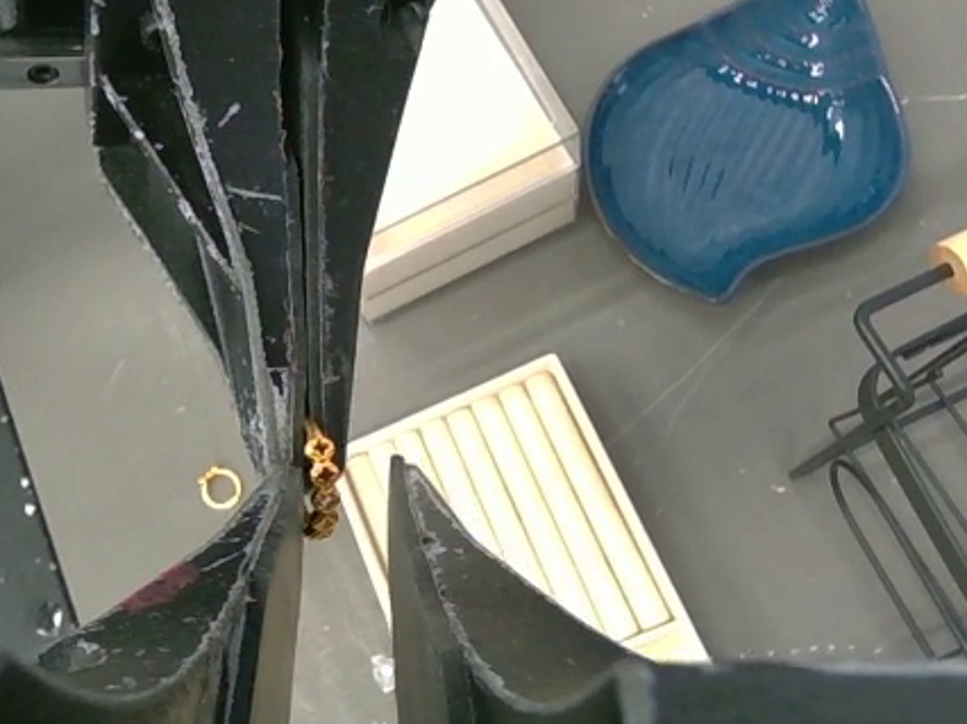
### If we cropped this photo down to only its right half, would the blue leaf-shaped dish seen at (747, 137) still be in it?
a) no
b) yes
b) yes

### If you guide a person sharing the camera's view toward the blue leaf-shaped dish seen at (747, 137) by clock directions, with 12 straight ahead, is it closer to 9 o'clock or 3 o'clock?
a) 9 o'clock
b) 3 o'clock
b) 3 o'clock

